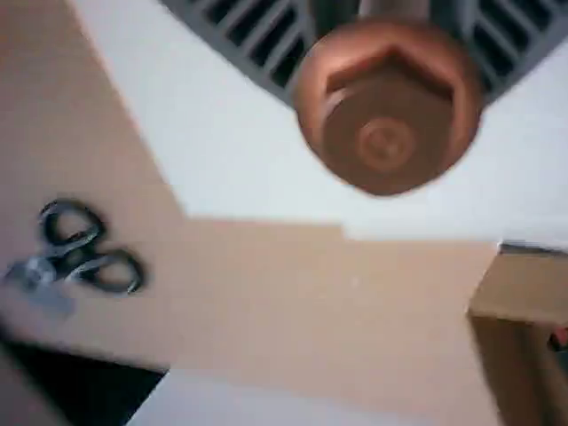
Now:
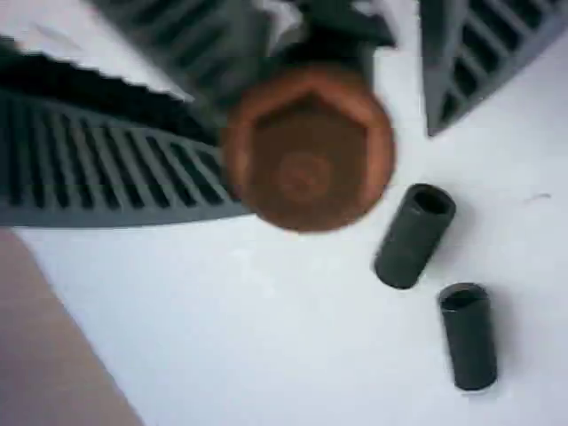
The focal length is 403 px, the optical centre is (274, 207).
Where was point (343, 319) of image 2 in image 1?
out of view
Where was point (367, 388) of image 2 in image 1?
out of view
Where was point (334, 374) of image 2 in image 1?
out of view
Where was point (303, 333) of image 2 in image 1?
out of view
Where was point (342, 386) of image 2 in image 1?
out of view
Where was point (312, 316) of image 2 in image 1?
out of view
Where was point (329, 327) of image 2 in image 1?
out of view
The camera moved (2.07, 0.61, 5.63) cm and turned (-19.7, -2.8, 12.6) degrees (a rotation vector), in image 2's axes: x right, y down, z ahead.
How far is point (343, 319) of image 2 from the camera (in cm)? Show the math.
Same point in image 1: out of view, so can't triangulate
Estimated depth ≈ 27.4 cm
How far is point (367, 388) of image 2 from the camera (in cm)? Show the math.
Same point in image 1: out of view, so can't triangulate
Estimated depth ≈ 26.2 cm
